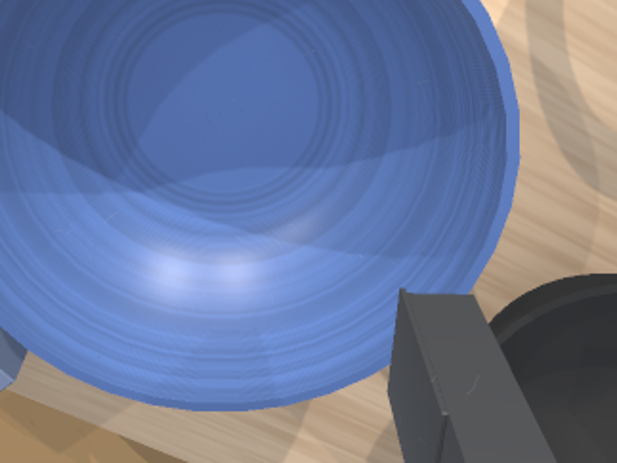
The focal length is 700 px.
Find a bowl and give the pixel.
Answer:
[214, 132]

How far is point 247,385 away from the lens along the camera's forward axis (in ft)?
0.652

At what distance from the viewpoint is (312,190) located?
8.55 inches

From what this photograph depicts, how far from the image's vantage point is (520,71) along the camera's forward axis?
0.210 m

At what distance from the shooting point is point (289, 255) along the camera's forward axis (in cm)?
21.8

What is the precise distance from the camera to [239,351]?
206 millimetres

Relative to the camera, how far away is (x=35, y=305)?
0.185 metres

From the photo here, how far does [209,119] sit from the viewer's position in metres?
0.205

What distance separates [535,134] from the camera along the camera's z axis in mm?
221
